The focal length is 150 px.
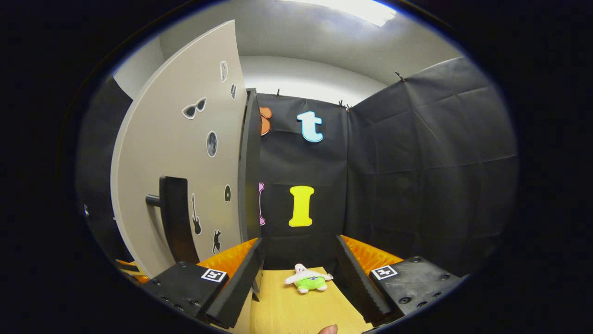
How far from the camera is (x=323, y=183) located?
1.038 metres

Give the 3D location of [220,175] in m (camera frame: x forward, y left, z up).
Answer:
(0.256, 0.147, -0.011)

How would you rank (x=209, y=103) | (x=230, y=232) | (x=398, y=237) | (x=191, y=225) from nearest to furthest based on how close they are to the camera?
(x=191, y=225) < (x=209, y=103) < (x=230, y=232) < (x=398, y=237)

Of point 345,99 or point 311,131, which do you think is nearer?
point 311,131

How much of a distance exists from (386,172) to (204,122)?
0.880 metres

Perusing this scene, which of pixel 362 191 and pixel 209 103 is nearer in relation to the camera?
pixel 209 103

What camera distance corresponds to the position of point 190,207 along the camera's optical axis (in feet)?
0.458

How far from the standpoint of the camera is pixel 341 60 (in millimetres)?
1226

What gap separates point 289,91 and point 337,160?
0.752 metres

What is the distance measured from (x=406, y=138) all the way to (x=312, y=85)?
97.2 cm

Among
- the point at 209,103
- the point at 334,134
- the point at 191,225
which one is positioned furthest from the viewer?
the point at 334,134

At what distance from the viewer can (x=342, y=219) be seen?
1.062 m

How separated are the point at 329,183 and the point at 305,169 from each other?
213 millimetres

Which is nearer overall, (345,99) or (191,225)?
(191,225)

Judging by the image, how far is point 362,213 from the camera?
90.0 centimetres

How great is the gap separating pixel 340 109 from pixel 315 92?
287 millimetres

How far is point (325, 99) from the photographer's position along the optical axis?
1.147 meters

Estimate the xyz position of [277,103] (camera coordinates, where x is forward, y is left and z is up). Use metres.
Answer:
(0.981, 0.146, 0.555)

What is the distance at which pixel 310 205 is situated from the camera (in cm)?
100.5

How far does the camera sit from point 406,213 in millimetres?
590

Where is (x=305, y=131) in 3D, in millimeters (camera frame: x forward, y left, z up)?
(1013, -52, 312)

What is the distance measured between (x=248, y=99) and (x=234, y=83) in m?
0.153

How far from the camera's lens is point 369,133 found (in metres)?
0.897
